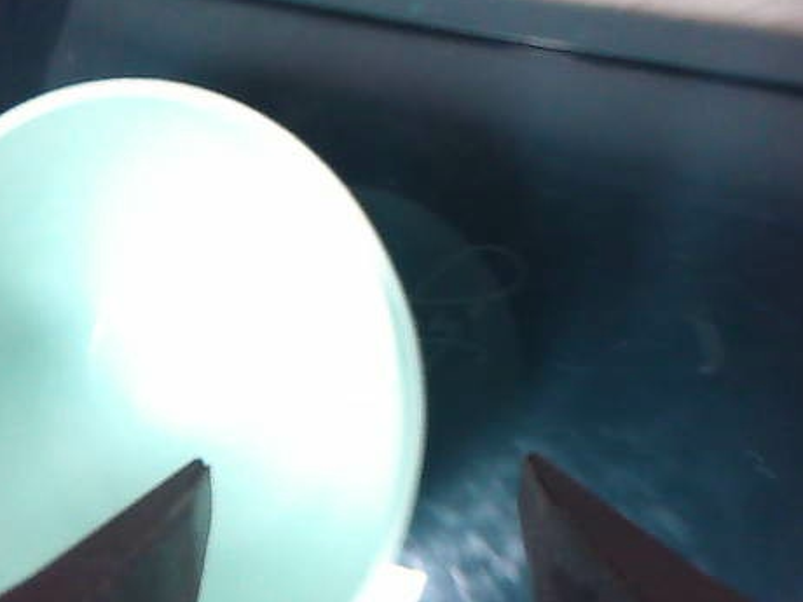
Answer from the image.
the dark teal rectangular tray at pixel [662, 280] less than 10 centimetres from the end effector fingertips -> Yep.
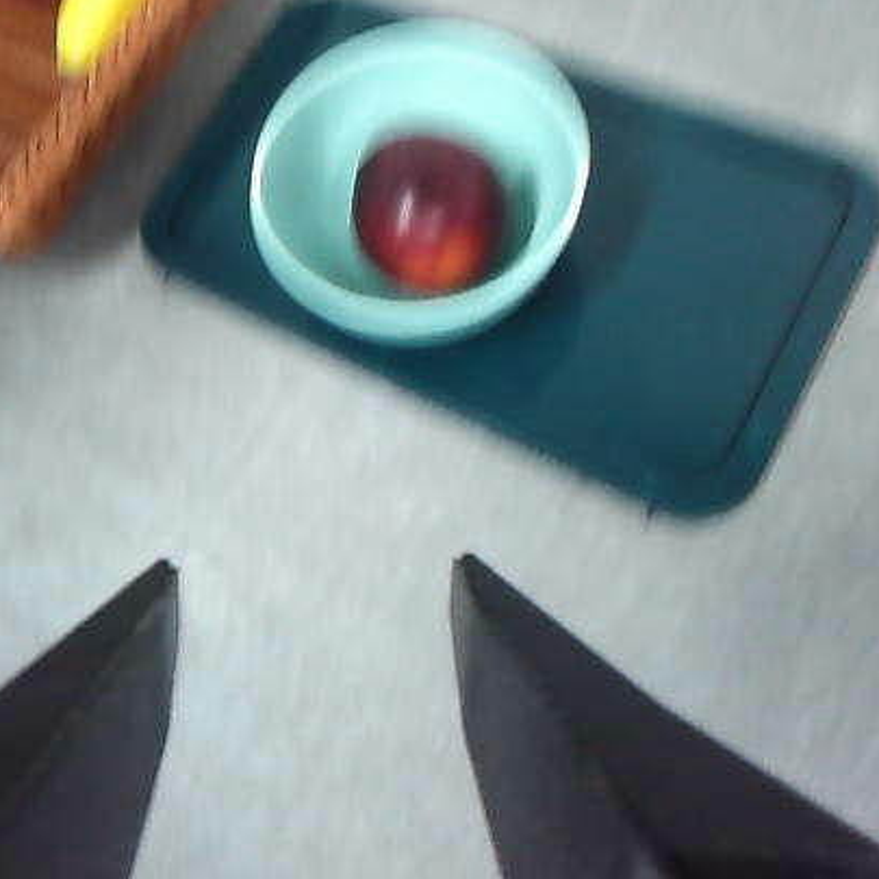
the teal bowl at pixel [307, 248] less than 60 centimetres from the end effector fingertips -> Yep.
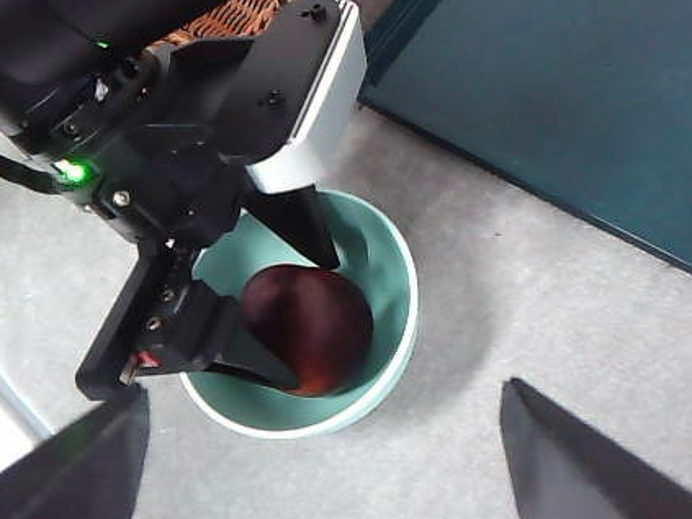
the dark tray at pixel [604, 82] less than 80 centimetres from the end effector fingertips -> Yep.
